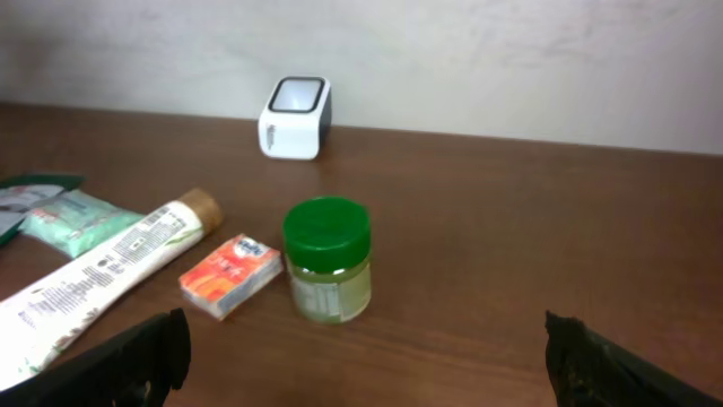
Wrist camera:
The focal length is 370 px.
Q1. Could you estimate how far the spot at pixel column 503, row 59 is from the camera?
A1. ~53.0 cm.

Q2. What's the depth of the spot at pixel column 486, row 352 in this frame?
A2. ~27.5 cm.

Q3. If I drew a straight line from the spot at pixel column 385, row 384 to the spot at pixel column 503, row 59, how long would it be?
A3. ~47.4 cm.

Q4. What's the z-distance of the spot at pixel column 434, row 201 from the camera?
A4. ~44.5 cm.

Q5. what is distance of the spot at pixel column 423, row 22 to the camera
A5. ~53.0 cm.

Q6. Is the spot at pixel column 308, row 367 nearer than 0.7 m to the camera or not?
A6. Yes.

